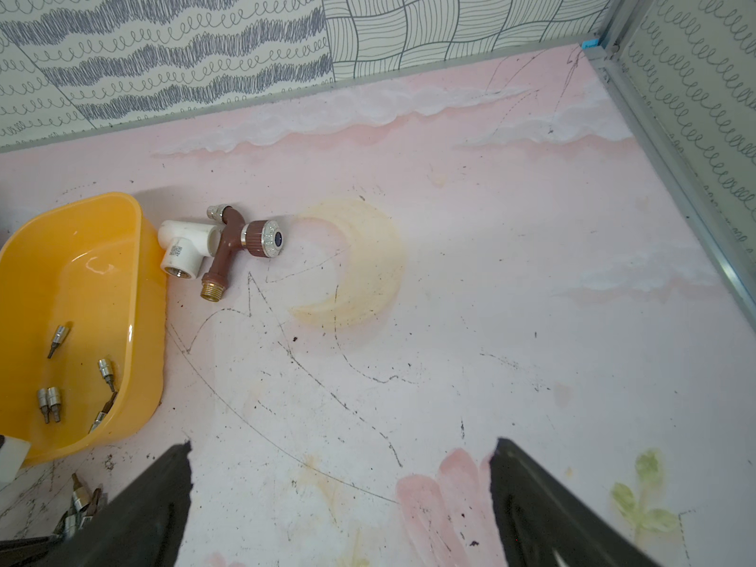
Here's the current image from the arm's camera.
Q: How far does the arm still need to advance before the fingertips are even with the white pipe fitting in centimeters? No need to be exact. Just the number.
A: 26
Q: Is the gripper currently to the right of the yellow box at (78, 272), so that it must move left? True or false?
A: True
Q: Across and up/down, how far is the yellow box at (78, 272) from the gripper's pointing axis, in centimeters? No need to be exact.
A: 32 left, 8 down
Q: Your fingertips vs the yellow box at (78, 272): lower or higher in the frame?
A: Lower
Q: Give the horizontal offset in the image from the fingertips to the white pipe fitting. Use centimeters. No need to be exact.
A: 16 left
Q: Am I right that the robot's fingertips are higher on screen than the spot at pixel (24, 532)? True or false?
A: True
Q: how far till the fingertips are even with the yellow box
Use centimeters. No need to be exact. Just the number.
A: 29
